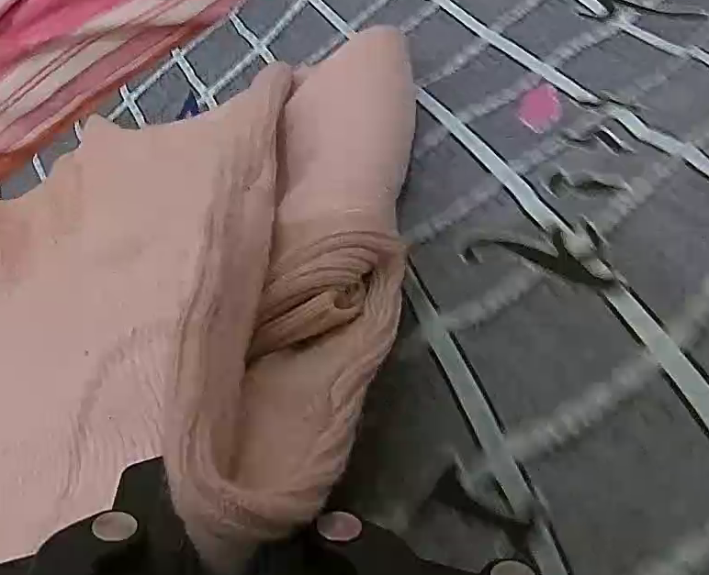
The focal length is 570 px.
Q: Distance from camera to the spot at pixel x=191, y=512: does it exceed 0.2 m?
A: No
